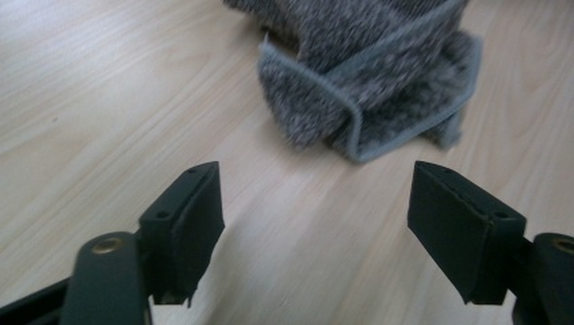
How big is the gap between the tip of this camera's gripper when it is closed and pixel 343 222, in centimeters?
2.6

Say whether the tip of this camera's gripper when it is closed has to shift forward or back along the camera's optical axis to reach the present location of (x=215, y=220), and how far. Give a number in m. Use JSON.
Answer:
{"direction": "back", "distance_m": 0.023}

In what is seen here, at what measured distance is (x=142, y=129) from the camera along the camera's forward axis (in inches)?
5.54

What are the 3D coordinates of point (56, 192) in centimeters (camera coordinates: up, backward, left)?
(-1.3, -12.3, 9.7)

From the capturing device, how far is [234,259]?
0.112m

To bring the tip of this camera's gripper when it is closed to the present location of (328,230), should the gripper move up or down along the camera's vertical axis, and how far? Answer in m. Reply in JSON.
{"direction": "down", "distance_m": 0.022}

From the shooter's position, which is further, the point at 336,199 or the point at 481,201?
the point at 336,199

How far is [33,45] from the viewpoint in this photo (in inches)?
6.63

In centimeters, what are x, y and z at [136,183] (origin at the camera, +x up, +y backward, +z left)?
(-0.9, -12.6, 6.4)

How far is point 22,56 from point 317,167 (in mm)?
176

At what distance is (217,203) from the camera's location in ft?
0.295

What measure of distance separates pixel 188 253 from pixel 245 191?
0.058m

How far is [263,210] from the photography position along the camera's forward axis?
0.123 meters

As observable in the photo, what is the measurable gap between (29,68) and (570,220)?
0.926 feet

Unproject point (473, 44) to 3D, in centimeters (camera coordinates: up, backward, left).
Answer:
(5.9, -14.6, -9.4)

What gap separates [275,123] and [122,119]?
76 millimetres

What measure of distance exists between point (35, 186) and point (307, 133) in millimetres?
119

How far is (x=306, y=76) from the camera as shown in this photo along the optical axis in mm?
121

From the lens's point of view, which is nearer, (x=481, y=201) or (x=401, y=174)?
(x=481, y=201)

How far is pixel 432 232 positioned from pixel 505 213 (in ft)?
0.075

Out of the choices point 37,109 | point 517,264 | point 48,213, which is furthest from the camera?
point 37,109

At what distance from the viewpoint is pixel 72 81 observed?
15.6cm

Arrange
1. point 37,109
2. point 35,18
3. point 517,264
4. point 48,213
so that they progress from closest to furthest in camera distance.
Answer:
point 517,264, point 48,213, point 37,109, point 35,18

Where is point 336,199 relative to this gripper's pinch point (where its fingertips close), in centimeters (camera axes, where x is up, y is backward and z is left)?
(-1.0, -1.6, -1.1)

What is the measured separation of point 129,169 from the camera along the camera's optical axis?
129 millimetres

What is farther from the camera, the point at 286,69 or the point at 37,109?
the point at 37,109

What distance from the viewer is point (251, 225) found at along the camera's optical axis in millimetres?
119
